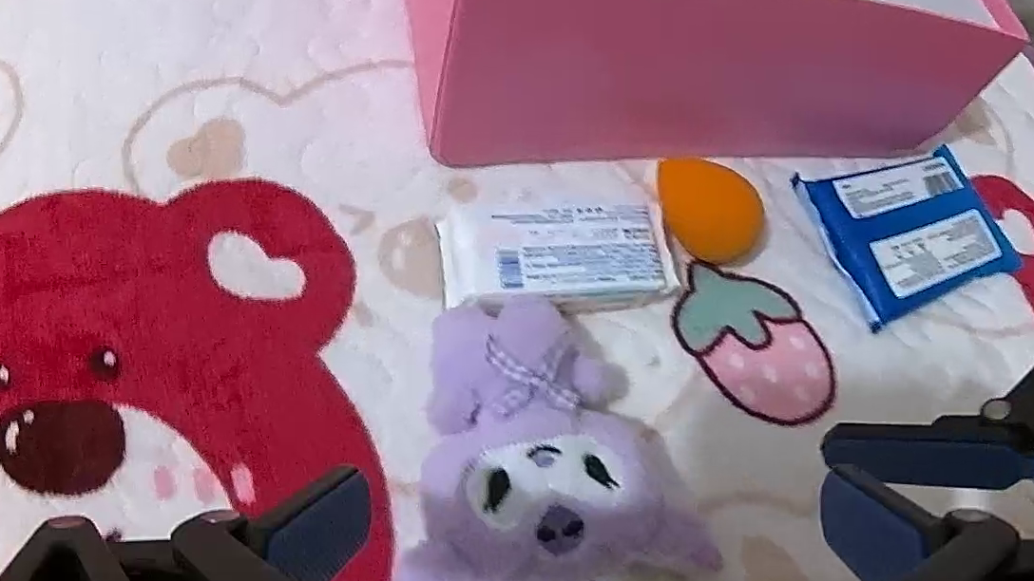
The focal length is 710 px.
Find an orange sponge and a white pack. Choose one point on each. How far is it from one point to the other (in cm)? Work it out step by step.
Orange sponge: pixel (711, 208), depth ~ 27.9 cm
White pack: pixel (579, 254), depth ~ 26.6 cm
Gap in the image plane ~ 5.6 cm
Depth gap = 27.9 - 26.6 = 1.3 cm
Distance = sqrt(gap in the image plane**2 + depth gap**2) = sqrt(5.6**2 + 1.3**2) = 5.7 cm
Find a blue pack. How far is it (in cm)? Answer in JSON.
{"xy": [911, 229], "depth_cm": 33.0}
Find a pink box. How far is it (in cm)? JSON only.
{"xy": [546, 58], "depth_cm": 24.0}
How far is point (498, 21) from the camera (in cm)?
21.8
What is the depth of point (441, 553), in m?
0.197
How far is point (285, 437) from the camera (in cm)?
22.0
